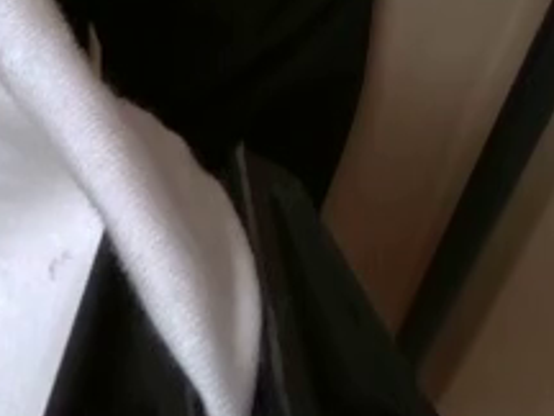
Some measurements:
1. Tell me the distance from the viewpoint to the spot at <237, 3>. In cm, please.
64.2 centimetres
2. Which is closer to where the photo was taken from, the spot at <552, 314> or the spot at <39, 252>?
The spot at <39, 252>
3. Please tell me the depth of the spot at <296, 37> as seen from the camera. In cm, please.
66.0 centimetres
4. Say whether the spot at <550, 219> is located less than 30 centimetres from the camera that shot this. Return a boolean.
False
